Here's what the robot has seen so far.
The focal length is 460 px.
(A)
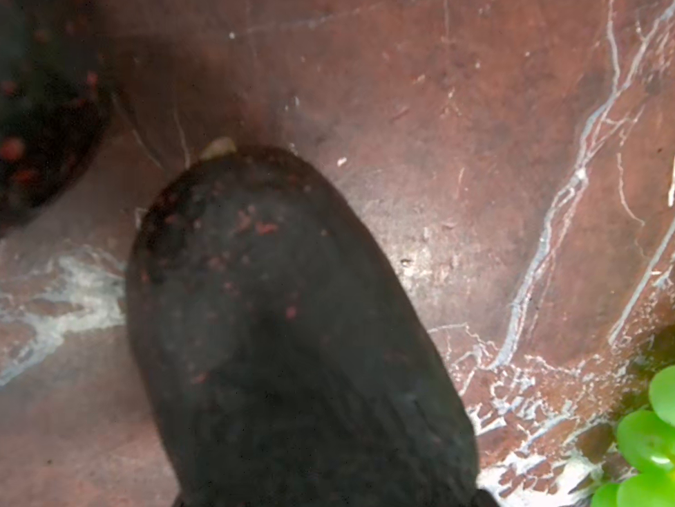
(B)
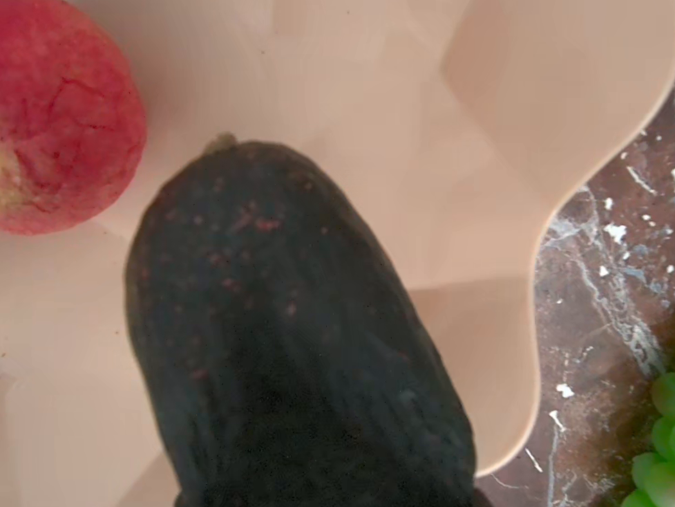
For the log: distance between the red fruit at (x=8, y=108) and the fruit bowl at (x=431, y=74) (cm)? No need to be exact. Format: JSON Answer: {"estimate_cm": 11}
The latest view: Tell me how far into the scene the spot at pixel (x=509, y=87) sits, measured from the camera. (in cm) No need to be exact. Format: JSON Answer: {"estimate_cm": 12}
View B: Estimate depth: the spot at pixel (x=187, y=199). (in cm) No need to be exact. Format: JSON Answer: {"estimate_cm": 7}
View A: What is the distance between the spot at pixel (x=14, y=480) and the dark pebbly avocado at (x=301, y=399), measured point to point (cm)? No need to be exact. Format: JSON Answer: {"estimate_cm": 9}
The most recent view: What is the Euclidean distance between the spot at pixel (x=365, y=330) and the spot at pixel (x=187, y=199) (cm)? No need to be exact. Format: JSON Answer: {"estimate_cm": 3}
